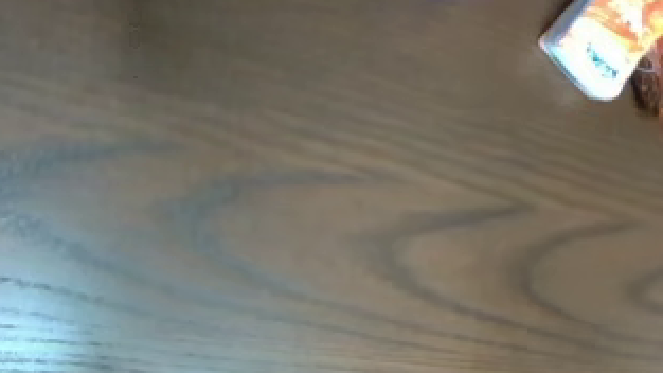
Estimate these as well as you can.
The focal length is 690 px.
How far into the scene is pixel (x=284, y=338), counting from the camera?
roughly 38.1 cm
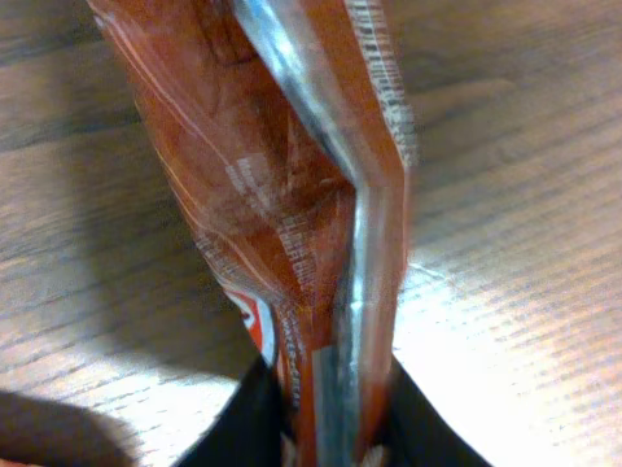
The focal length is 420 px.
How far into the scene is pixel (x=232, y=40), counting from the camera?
roughly 6.8 cm
